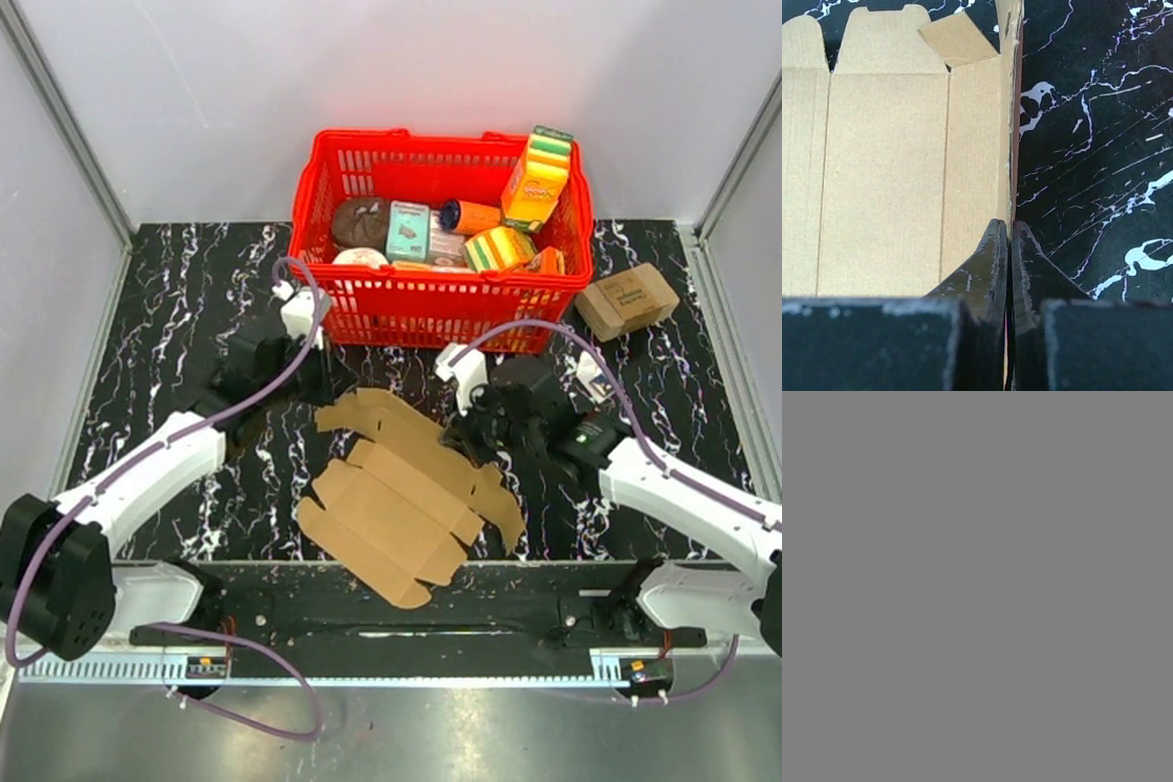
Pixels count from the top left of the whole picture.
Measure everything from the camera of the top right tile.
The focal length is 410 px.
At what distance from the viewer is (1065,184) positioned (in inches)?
10.89

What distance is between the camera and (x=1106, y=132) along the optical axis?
0.27m

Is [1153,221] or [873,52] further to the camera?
[873,52]

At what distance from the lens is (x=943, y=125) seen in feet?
0.94

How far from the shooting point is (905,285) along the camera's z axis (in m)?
0.29

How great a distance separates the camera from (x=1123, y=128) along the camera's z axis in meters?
0.27

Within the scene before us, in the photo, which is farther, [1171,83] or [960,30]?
[960,30]

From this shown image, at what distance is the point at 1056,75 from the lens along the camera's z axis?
28.1 cm

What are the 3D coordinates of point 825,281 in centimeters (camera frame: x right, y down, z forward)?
(-10.4, 5.9, 29.6)

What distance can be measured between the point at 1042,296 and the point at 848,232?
237 millimetres

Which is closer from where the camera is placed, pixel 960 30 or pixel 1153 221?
pixel 1153 221

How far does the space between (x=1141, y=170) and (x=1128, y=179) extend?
0.035 ft

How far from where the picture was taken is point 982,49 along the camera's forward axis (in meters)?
0.28

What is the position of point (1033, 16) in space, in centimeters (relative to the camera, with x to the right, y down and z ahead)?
(4.0, -12.8, 28.6)

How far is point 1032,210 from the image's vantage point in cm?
28.0

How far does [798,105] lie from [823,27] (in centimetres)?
6.3

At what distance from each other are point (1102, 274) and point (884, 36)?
9.01 inches

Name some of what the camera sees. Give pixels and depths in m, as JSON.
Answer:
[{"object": "open panels", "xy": [876, 165], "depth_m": 0.293}]
